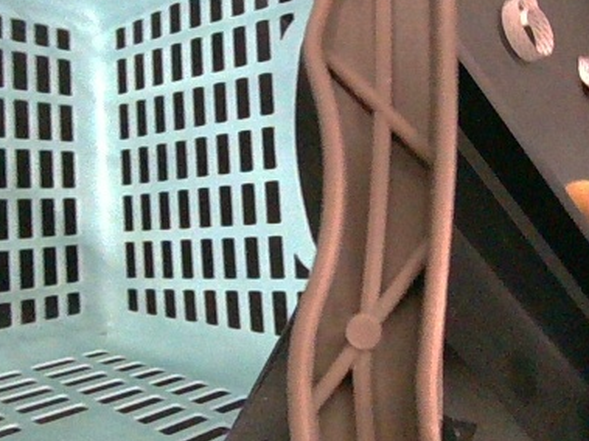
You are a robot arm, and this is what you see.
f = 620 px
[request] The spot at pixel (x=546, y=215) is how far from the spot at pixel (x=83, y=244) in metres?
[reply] 0.709 m
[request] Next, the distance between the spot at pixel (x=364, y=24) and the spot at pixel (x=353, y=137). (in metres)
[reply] 0.014 m
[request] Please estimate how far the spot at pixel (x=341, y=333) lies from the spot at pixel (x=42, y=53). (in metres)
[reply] 0.317 m
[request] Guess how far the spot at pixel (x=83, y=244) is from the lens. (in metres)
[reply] 0.345 m
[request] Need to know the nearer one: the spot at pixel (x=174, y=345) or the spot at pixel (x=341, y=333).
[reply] The spot at pixel (x=341, y=333)
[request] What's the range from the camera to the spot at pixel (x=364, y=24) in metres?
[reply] 0.073 m
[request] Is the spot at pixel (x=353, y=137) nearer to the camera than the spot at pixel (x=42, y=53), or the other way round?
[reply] The spot at pixel (x=353, y=137)
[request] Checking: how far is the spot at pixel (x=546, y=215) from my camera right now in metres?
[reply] 0.873 m
